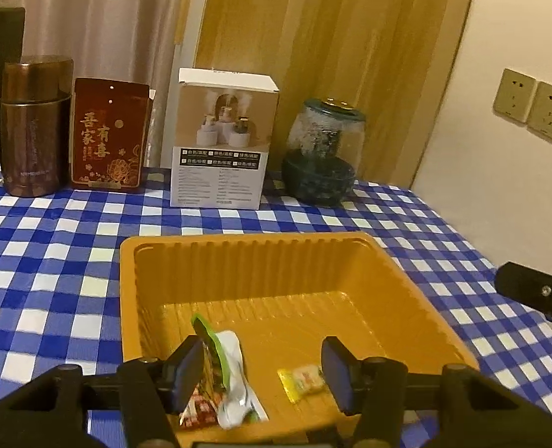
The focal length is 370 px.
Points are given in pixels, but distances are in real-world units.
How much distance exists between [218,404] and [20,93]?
452mm

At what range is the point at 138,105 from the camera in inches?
18.06

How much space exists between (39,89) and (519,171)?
2.470 feet

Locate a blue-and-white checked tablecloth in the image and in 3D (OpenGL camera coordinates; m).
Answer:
(2, 287), at (-0.279, -0.060, -0.297)

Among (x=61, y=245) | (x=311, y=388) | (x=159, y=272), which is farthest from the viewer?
(x=61, y=245)

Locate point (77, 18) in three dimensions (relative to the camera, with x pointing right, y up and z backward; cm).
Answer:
(-73.3, 79.8, -108.6)

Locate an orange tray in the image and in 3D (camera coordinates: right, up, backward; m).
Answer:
[234, 257], at (-0.041, -0.033, -0.362)

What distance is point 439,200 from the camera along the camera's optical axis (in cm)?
73.0

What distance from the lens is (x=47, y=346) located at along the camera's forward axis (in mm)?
261

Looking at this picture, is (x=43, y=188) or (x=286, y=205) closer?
(x=43, y=188)

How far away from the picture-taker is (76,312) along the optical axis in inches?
12.00

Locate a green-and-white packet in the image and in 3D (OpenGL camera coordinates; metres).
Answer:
(231, 376), at (-0.034, -0.117, -0.264)

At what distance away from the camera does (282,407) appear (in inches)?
10.79

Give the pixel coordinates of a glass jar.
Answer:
(323,158)

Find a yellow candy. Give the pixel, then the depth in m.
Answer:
(302, 379), 0.289 m

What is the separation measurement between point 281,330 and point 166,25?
4.082ft

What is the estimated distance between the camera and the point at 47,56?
1.429 feet

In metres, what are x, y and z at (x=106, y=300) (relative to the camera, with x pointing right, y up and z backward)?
(-0.167, -0.073, -0.330)

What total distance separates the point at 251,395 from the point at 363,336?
0.498ft

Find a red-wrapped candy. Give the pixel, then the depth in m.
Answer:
(199, 408), 0.234 m

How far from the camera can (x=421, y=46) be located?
634mm

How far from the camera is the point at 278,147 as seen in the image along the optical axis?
655mm

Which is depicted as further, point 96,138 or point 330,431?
point 96,138
